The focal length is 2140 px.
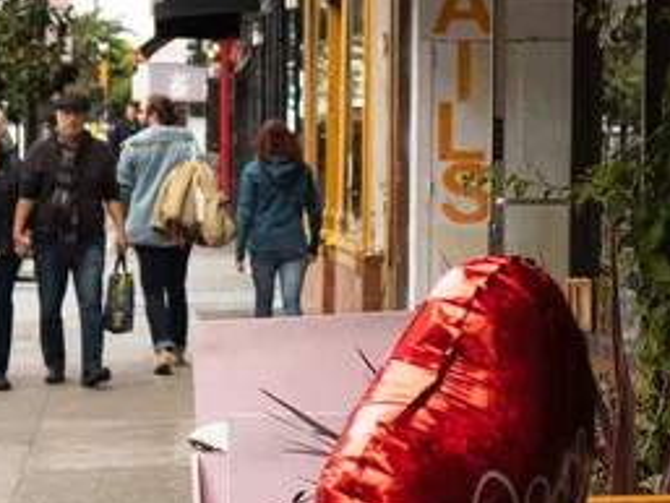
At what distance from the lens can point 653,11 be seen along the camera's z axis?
7411 millimetres

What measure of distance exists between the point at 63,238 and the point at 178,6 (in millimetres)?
12713

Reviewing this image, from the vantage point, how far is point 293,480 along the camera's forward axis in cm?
498

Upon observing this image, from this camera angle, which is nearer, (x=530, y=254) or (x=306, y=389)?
(x=306, y=389)

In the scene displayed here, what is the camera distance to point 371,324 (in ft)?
21.5

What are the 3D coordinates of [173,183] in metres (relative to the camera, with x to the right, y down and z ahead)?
(-1.06, -0.45, 14.14)

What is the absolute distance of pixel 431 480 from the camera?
231cm

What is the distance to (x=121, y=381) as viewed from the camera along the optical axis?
47.3ft

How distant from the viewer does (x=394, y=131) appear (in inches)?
580

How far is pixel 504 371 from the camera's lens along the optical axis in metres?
2.42

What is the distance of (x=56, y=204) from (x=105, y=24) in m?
60.4

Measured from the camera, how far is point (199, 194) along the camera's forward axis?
46.3 feet

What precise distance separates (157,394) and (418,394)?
11.4 m

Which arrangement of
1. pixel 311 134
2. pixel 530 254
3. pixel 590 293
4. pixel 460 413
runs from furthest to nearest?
pixel 311 134
pixel 530 254
pixel 590 293
pixel 460 413

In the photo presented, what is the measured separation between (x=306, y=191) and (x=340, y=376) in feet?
25.4

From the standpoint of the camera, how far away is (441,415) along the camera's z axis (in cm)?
236

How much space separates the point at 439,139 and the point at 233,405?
780 cm

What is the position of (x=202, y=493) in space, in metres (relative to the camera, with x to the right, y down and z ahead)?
(-0.44, 0.81, 7.13)

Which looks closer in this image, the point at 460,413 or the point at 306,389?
the point at 460,413

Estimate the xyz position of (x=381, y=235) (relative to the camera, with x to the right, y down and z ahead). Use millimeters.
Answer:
(341, -113, 15499)

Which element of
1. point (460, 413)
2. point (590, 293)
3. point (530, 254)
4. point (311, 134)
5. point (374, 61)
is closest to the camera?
point (460, 413)

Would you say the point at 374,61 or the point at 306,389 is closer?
the point at 306,389

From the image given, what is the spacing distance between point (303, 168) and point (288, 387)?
7.61 metres
